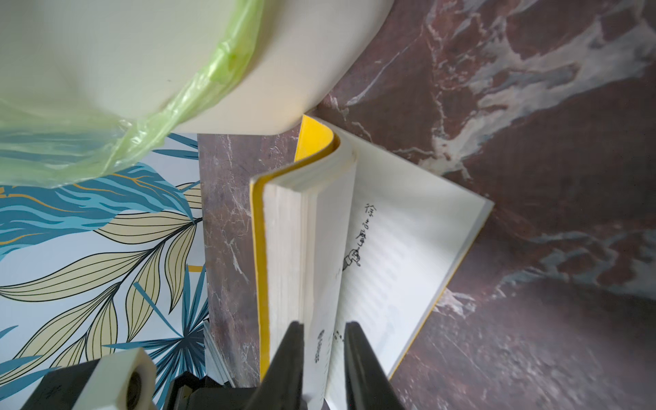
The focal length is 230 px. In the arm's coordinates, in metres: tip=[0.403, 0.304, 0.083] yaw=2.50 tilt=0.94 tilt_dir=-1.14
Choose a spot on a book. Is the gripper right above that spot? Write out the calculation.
Book: pixel (365, 228)
Where the gripper would land: (411, 286)
Offset right in the image ≈ -0.035 m
Offset up in the image ≈ 0.029 m
Image right, in the arm's axes = (cos(yaw), sin(yaw)) = (cos(2.50), sin(2.50)) = (-0.801, 0.598)
Image up, in the arm's axes = (-sin(yaw), cos(yaw)) = (-0.598, -0.801)
Move = offset right × image right + offset up × image up = -0.035 × (-0.801, 0.598) + 0.029 × (-0.598, -0.801) = (0.011, -0.044) m
Goal = tip + move = (0.403, 0.304) + (0.011, -0.044) = (0.414, 0.260) m
Distance to move = √(0.011² + (-0.044)²) = 0.045 m
Lined up (within 0.02 m)? 0.045 ≥ 0.02, so no
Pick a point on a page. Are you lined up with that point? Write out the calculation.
Page: pixel (418, 218)
Where the gripper would land: (411, 286)
Offset right in the image ≈ 0.003 m
Offset up in the image ≈ 0.039 m
Image right, in the arm's axes = (cos(yaw), sin(yaw)) = (cos(2.50), sin(2.50)) = (-0.801, 0.598)
Image up, in the arm's axes = (-sin(yaw), cos(yaw)) = (-0.598, -0.801)
Move = offset right × image right + offset up × image up = 0.003 × (-0.801, 0.598) + 0.039 × (-0.598, -0.801) = (-0.026, -0.029) m
Goal = tip + move = (0.403, 0.304) + (-0.026, -0.029) = (0.377, 0.275) m
Distance to move = √((-0.026)² + (-0.029)²) = 0.039 m
Lined up (within 0.02 m)? 0.039 ≥ 0.02, so no
